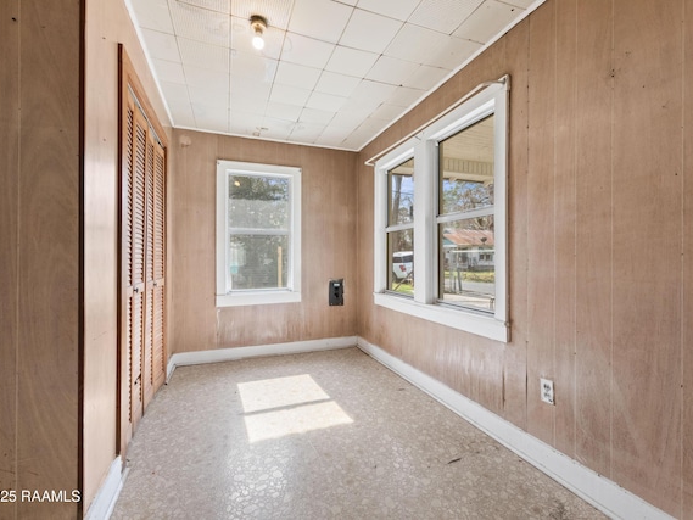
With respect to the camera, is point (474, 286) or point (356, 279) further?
point (356, 279)

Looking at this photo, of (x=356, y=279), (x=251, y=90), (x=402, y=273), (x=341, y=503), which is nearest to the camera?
(x=341, y=503)

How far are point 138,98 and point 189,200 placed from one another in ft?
5.73

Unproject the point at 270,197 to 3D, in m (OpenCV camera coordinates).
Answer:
(-0.95, -0.79, 4.31)

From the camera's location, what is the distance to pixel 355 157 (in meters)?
4.62

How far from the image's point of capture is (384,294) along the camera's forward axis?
3927 millimetres

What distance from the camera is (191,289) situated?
12.9 feet

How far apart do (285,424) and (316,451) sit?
17.3 inches

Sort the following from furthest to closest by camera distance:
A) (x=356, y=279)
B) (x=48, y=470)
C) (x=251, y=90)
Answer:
(x=356, y=279)
(x=251, y=90)
(x=48, y=470)

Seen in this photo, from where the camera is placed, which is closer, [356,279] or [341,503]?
[341,503]

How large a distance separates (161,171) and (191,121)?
31.3 inches

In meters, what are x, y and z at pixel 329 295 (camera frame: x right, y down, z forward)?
(-0.22, 0.47, 4.48)

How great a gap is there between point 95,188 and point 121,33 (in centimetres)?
101

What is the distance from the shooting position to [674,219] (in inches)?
52.2

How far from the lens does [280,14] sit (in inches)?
80.8

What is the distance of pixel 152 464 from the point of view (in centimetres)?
206

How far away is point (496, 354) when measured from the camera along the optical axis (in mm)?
2237

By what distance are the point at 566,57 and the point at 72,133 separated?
94.6 inches

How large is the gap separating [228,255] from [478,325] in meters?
2.99

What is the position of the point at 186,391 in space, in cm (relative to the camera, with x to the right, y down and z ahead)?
(-146, 121, 315)

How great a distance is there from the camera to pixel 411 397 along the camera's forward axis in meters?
2.92

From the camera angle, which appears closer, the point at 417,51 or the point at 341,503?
the point at 341,503

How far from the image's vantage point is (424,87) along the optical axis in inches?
114
